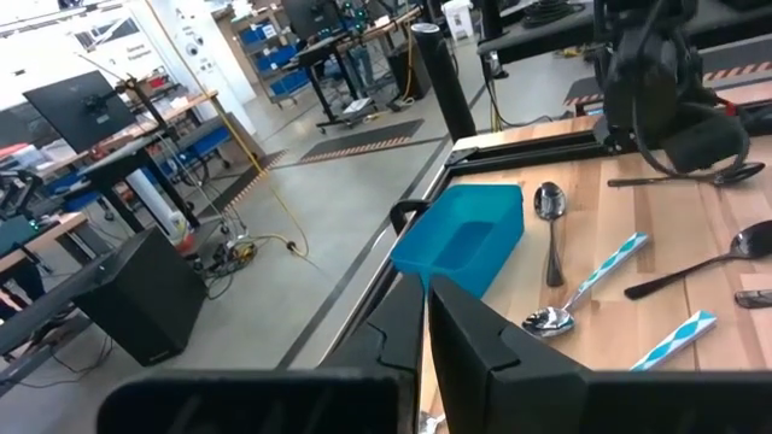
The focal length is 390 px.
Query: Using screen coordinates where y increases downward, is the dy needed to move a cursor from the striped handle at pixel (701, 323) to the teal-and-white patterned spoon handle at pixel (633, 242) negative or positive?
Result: Negative.
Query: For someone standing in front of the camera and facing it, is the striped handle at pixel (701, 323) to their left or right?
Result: Left.
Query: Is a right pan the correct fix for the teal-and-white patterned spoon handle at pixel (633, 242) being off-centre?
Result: Yes.
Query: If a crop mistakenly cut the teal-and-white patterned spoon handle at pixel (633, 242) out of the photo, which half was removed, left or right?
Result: Right.
